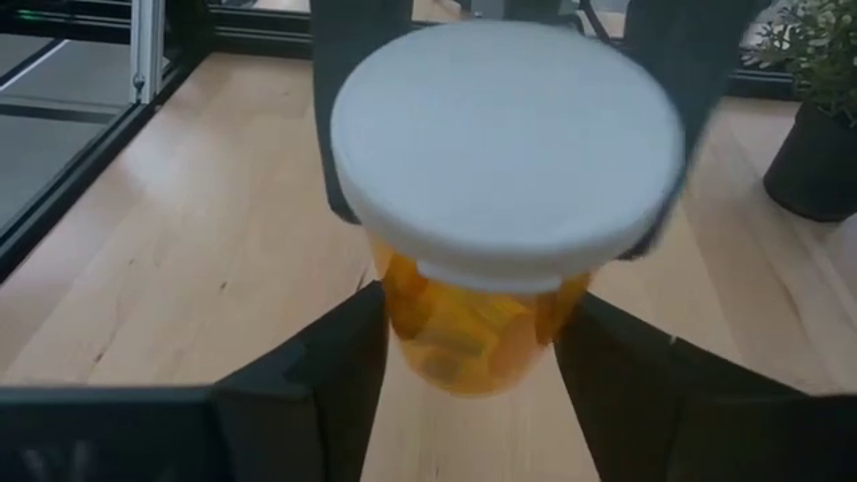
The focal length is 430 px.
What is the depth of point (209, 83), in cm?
43.7
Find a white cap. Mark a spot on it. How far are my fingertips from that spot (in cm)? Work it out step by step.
Where the fingertips would meet: pixel (466, 315), depth ≈ 10.9 cm
White cap: pixel (506, 129), depth ≈ 5.3 cm
Ahead = object depth - fingertip depth = 5.3 - 10.9 = -5.6 cm
Right of the fingertips ≈ 0.0 cm
Down from the fingertips ≈ -3.2 cm
Straight-line distance = √(ahead² + right² + down²) = √((-5.6)² + 0.0² + (-3.2)²) = 6.4 cm
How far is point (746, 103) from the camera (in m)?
0.444
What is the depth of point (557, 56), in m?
0.060
